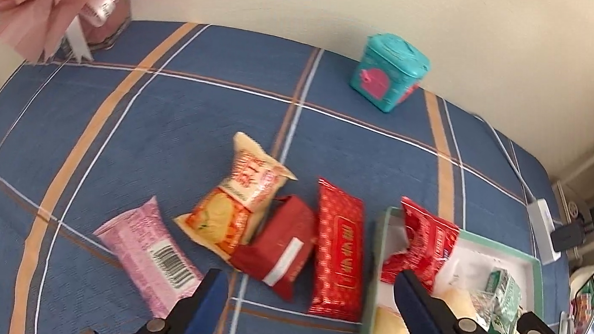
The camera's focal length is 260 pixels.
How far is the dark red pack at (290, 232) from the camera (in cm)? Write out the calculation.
Physical span ≈ 7.4 cm
Endpoints: (259, 280), (308, 205)
Span in pixels = sqrt((308 - 259)^2 + (280 - 205)^2) = 90 px
Depth = focal length * physical span / span in pixels = 260 * 7.4 / 90 = 21.4 cm
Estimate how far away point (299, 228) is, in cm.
21.1
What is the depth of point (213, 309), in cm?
8.9
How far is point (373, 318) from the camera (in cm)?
18.7
